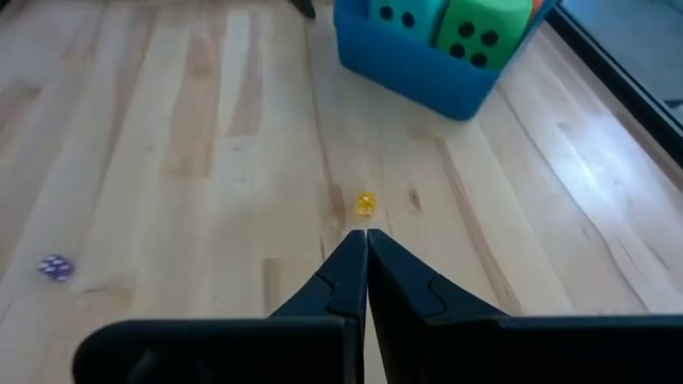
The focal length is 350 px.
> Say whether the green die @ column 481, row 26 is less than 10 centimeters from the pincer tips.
nope
